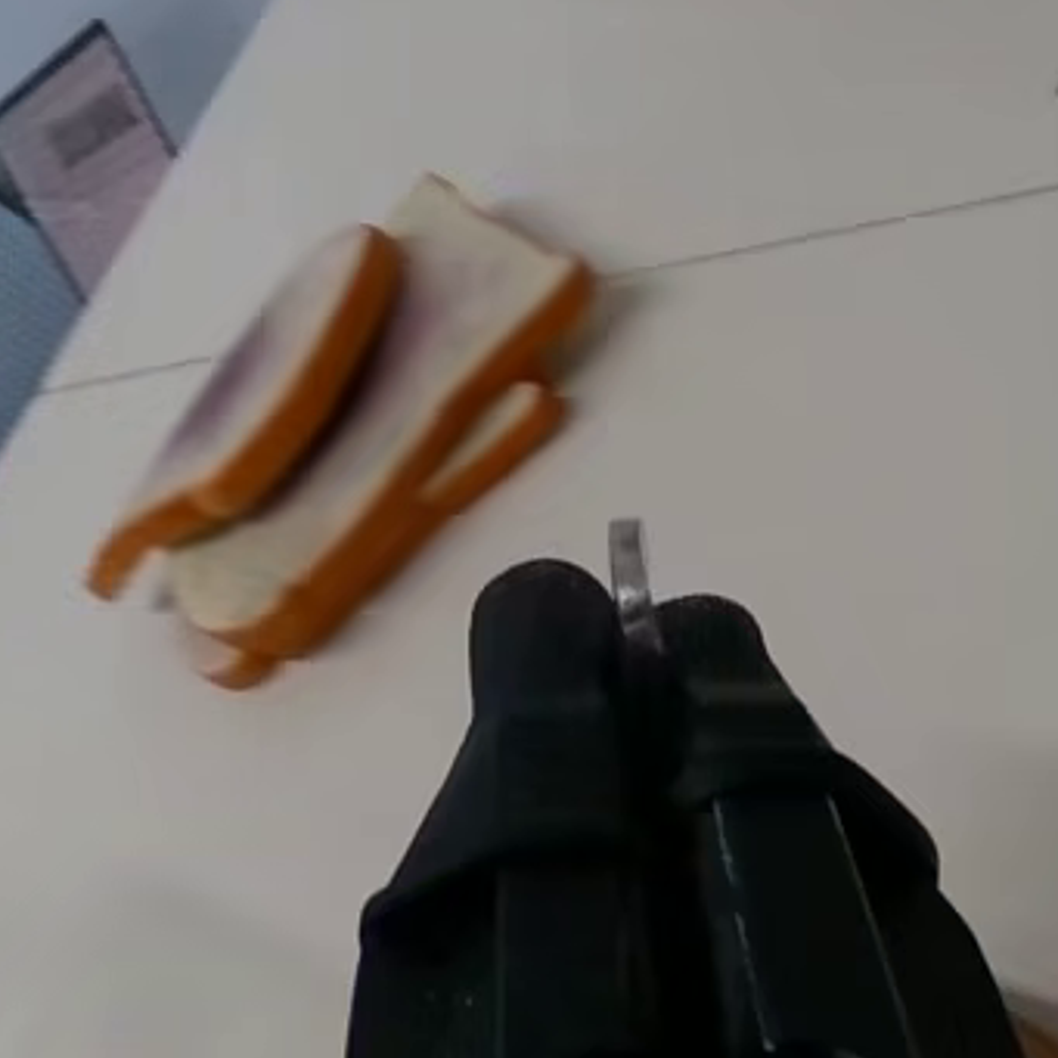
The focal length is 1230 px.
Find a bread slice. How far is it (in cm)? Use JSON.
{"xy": [277, 386], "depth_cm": 32.9}
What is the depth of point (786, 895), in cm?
6.3
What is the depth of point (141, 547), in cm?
37.2
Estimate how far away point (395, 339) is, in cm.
33.5
